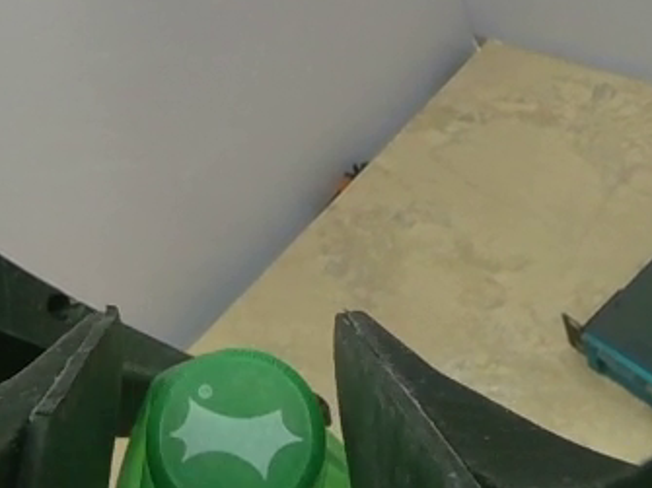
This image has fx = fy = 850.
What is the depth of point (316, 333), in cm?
73.4
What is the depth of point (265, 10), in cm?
75.3
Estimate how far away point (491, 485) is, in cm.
6.5
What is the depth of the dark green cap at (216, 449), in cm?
13.4
